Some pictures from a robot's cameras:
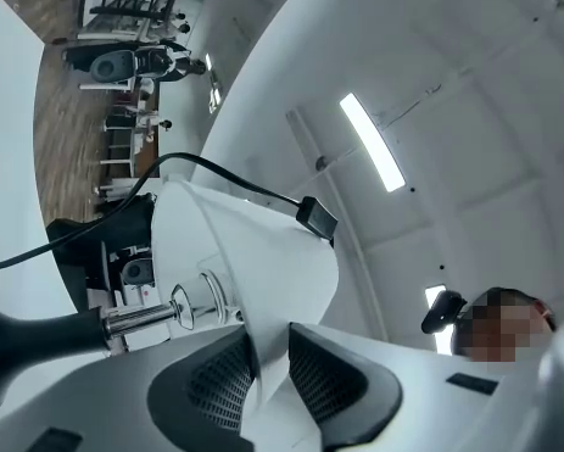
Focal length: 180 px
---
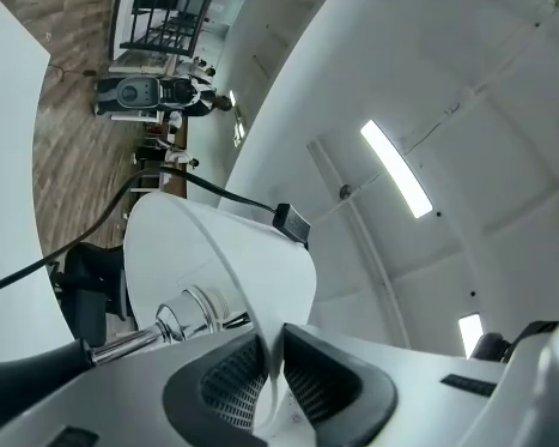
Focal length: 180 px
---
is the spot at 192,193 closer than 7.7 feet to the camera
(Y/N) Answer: N.
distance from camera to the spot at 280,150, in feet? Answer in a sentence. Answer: The distance between the lens and the spot at 280,150 is 11.8 feet.
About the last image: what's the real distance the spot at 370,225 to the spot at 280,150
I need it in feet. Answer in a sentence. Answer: The distance from the spot at 370,225 to the spot at 280,150 is 7.4 feet.
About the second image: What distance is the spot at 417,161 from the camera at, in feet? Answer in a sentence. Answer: The camera depth at the spot at 417,161 is 7.0 feet.
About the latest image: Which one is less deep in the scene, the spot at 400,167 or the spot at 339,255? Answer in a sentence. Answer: Checking the spot at 400,167 against the spot at 339,255, the one with less depth is the spot at 400,167.
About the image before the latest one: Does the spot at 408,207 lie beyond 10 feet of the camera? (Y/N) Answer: N.
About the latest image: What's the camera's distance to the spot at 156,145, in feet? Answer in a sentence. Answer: The spot at 156,145 has a depth from the camera of 14.5 feet.
